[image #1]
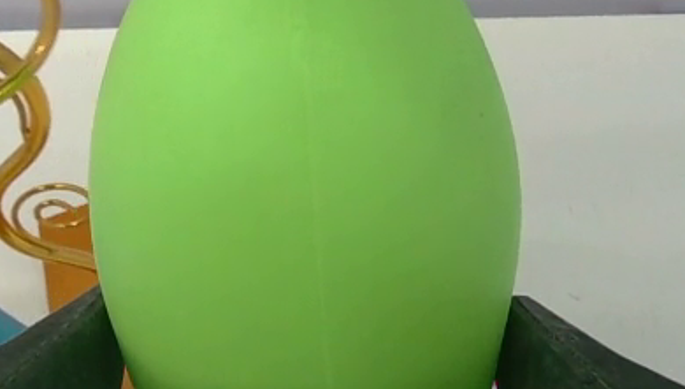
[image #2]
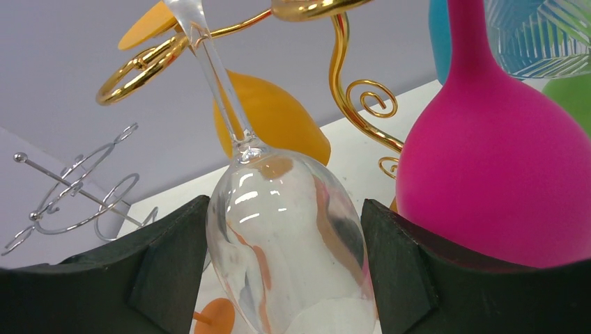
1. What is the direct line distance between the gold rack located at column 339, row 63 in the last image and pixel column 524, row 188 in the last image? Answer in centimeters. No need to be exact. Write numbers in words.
Fourteen centimetres.
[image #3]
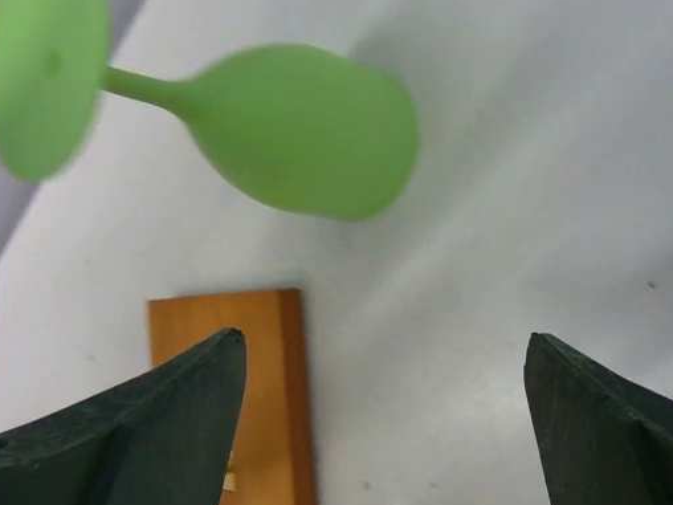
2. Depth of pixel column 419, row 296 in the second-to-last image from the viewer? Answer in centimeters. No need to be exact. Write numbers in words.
Eight centimetres.
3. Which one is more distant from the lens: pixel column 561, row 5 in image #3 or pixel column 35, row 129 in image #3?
Pixel column 561, row 5 in image #3.
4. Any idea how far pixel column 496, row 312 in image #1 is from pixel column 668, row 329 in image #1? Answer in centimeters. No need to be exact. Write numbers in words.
Thirty-six centimetres.
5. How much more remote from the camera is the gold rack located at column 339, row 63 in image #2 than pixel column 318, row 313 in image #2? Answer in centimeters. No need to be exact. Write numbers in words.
Nine centimetres.
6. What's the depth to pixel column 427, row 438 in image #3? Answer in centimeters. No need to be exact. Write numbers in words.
Twenty-nine centimetres.
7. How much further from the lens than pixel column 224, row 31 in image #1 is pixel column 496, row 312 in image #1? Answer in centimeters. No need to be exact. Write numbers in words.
Three centimetres.
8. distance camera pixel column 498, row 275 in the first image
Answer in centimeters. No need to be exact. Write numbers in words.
Twelve centimetres.
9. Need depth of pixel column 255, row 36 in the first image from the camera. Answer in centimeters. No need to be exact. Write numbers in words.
Ten centimetres.
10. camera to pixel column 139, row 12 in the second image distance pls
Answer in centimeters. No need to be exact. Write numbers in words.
Forty-seven centimetres.
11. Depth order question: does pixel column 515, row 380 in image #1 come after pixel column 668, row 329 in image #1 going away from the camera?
No.
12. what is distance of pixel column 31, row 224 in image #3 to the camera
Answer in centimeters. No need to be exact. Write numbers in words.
Fifty-three centimetres.
